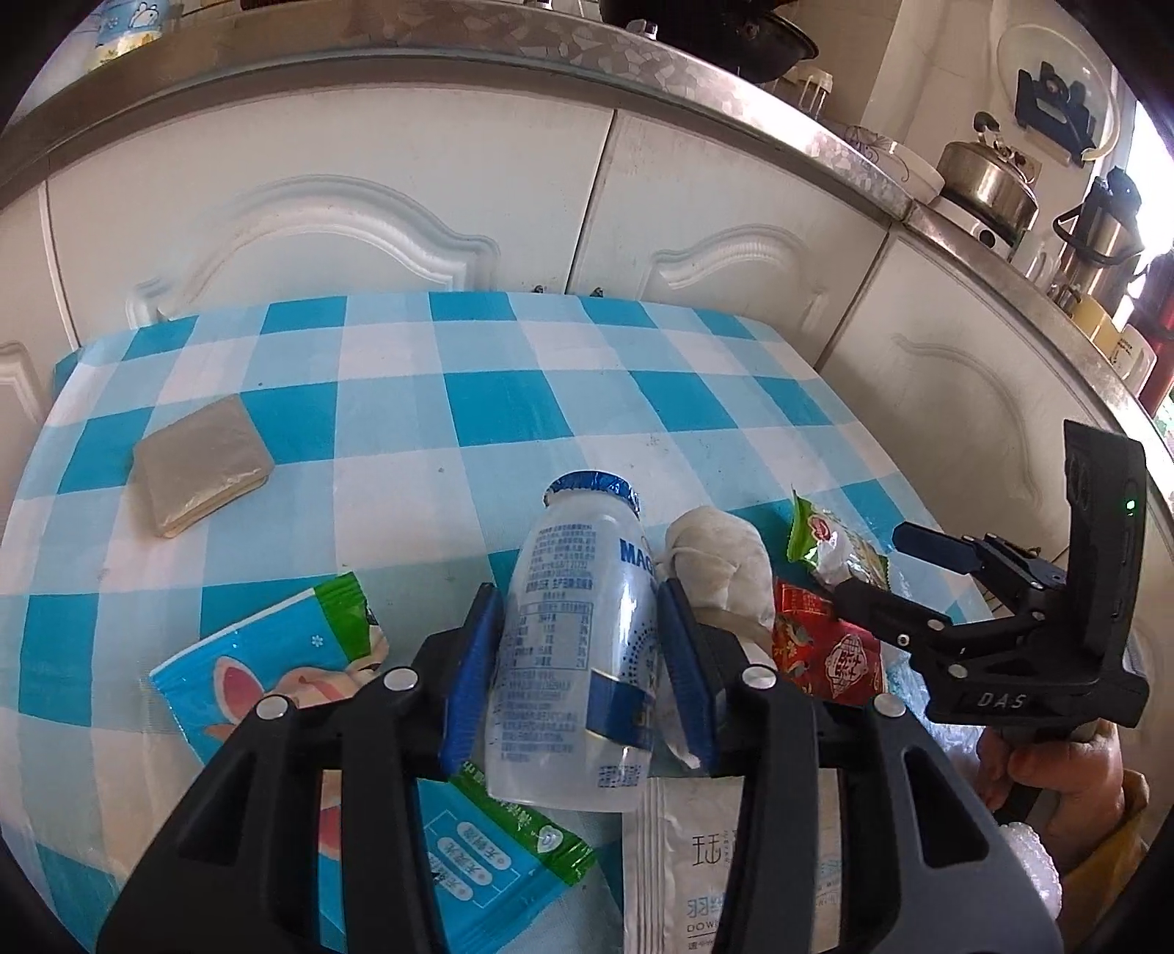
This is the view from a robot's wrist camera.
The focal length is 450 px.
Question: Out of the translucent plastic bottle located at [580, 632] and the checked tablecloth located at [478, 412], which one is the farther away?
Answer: The checked tablecloth, it's more distant.

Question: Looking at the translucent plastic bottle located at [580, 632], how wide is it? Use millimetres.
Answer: Around 34 millimetres across.

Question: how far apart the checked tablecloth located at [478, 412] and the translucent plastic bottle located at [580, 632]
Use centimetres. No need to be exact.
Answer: Just about 15 centimetres.

